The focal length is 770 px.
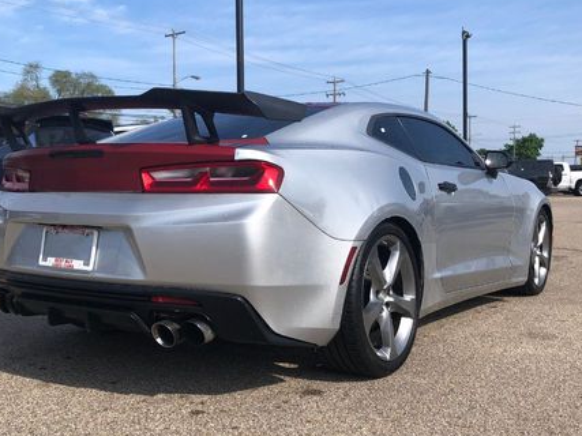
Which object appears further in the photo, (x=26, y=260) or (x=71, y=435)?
(x=26, y=260)

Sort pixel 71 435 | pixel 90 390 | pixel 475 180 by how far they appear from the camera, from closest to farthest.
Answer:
pixel 71 435
pixel 90 390
pixel 475 180

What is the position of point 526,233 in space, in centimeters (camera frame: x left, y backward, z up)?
(-181, -607, -12)

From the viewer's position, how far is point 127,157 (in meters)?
3.41

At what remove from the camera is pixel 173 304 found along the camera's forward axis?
3244mm

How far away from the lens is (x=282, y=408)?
11.1 feet

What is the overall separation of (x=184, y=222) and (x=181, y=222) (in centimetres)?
1

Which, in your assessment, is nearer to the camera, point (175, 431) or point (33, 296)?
point (175, 431)

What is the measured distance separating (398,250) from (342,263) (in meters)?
0.65

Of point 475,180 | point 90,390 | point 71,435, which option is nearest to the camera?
point 71,435

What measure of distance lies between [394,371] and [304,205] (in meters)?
1.12

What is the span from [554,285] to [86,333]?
4.38 m

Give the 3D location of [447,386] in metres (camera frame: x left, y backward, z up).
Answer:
(-0.75, -3.77, -0.81)

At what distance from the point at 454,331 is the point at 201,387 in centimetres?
200

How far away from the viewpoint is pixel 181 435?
9.93 ft

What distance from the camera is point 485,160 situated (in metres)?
5.52

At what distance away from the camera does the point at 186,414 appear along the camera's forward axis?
327 centimetres

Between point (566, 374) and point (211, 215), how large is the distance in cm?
207

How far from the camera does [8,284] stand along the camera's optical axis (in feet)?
12.2

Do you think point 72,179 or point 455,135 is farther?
point 455,135

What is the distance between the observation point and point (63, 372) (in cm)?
384

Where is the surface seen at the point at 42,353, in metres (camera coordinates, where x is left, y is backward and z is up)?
(1.38, -4.21, -0.75)

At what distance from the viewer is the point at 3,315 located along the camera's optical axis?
520cm
